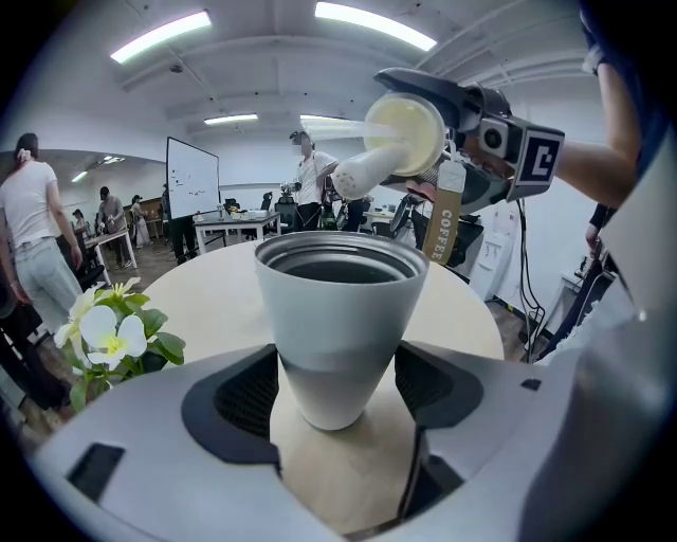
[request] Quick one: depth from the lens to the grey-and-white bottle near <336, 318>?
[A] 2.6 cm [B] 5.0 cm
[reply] B
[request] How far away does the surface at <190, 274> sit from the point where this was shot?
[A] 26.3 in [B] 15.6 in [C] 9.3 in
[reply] B
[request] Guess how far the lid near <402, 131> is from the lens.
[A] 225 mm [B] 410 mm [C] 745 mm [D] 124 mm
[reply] D
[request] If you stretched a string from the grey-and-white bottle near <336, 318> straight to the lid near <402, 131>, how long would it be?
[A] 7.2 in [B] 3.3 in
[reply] A
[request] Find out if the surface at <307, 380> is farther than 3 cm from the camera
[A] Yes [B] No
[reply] A
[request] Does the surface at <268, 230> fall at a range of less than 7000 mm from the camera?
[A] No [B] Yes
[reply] B
